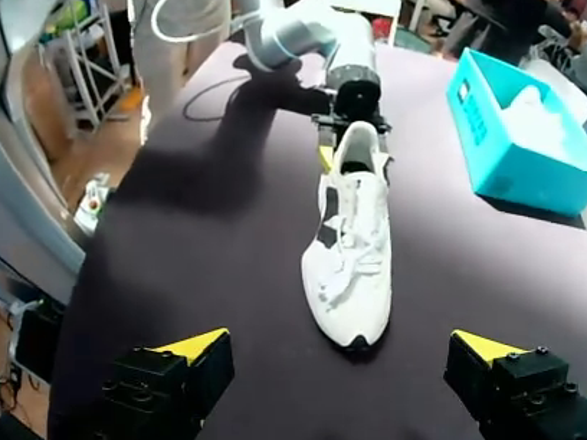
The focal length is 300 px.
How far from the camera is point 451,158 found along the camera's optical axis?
21.13 inches

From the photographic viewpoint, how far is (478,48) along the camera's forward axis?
3.424 feet

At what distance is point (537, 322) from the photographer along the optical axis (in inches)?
13.64

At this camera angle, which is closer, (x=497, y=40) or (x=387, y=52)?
(x=387, y=52)

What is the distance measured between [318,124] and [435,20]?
3.45m

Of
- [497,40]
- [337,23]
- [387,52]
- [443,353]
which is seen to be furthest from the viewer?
[497,40]

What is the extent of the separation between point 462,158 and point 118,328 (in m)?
0.67

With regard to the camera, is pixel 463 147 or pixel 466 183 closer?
pixel 466 183

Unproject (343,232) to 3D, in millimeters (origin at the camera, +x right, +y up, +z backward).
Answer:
(58, -14, -353)

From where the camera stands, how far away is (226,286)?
0.39m

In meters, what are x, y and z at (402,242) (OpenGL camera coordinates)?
(0.161, -0.033, -0.431)

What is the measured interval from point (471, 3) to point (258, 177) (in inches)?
53.13

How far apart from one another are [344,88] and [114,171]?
1510 mm

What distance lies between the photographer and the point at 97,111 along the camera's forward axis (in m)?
1.68

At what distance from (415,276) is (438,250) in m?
0.06

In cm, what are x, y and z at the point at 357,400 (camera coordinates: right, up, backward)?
(6.9, -21.6, -31.0)

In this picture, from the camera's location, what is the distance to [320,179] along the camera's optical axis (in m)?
0.50

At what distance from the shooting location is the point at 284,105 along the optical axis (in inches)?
23.75

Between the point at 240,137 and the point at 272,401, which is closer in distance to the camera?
the point at 272,401

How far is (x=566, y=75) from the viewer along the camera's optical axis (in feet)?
7.43

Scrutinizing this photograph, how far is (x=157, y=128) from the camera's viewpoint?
567 mm

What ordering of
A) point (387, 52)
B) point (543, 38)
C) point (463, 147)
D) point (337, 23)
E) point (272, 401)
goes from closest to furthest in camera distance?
1. point (272, 401)
2. point (337, 23)
3. point (463, 147)
4. point (387, 52)
5. point (543, 38)

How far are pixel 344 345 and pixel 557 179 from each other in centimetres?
48.7
